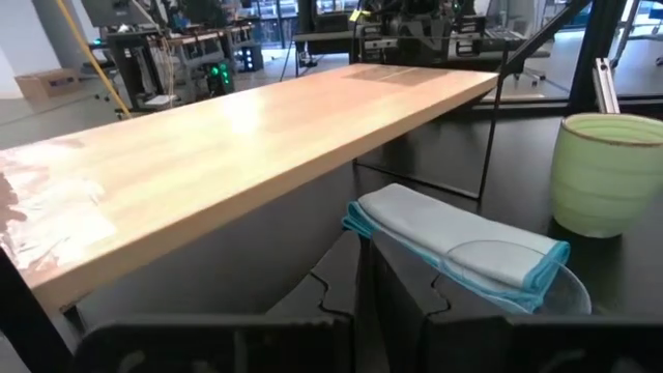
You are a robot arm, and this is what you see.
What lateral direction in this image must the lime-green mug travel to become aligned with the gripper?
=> Left
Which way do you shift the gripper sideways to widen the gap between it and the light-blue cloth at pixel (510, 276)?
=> Left
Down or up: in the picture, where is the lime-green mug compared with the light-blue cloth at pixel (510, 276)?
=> Up
